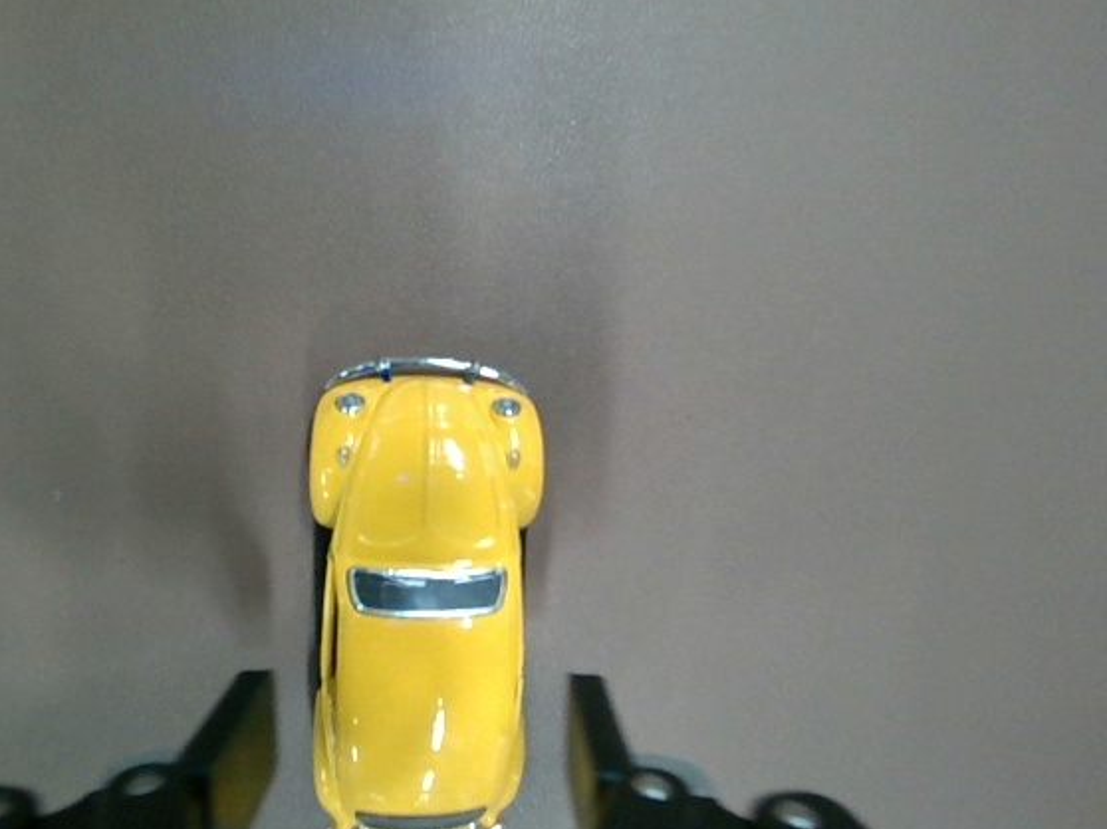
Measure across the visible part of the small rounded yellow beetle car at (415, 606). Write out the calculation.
Physical size ~ 3.9 cm
Endpoints: (322, 606), (522, 606)
Apparent size = 522 - 322 = 200 px
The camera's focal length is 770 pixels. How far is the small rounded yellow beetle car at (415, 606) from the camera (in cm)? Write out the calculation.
Depth = focal length * physical size / apparent size = 770 * 3.9 / 200 = 15.0 cm
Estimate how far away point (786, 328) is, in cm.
17.3
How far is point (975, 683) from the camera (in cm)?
19.6
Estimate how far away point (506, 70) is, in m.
0.16
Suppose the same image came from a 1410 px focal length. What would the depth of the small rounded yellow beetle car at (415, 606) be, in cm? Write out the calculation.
Depth = focal length * physical size / apparent size = 1410 * 3.9 / 200 = 27.5 cm
